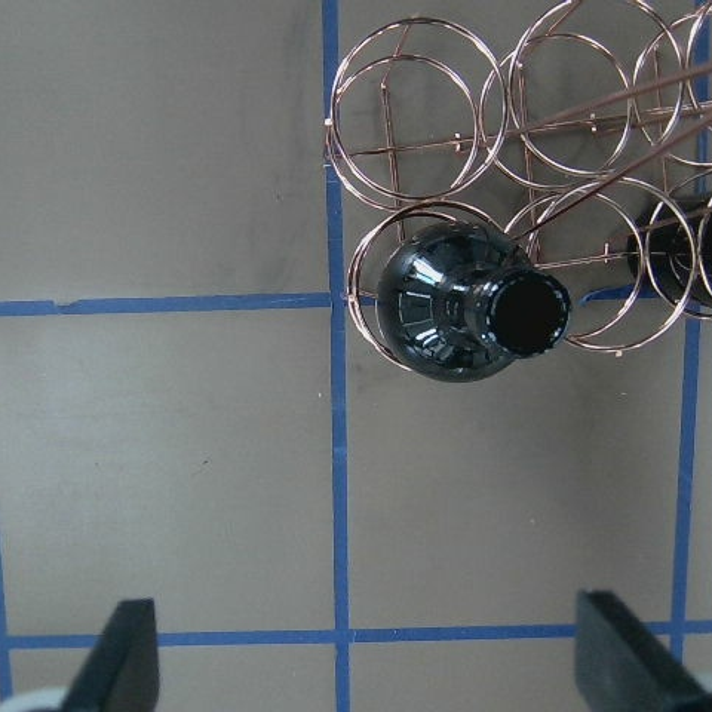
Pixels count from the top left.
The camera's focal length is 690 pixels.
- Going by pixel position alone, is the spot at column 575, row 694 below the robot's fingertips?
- Yes
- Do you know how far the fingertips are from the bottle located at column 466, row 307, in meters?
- Roughly 0.11 m
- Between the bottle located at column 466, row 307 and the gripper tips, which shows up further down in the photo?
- The gripper tips
